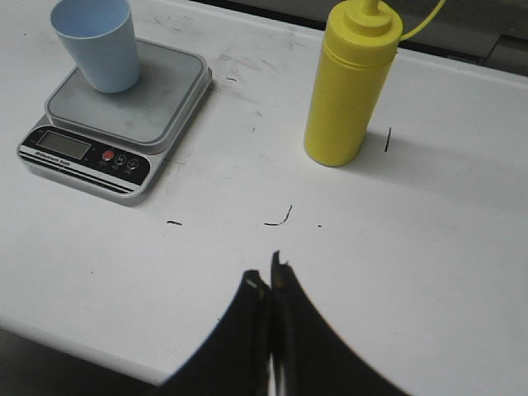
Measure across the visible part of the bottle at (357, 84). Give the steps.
Real size ≈ 5.9 cm
Edge pixels: (317, 74), (381, 90)
Apparent size = √((381 - 317)² + (90 - 74)²) = 66 px
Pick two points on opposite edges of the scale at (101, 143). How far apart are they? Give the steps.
Real size ≈ 19.6 cm
Edge pixels: (72, 185), (159, 44)
Apparent size = √((159 - 72)² + (185 - 44)²) = 166 px
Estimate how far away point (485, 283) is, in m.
0.391
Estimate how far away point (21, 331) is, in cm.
35.2
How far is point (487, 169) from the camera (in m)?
0.462
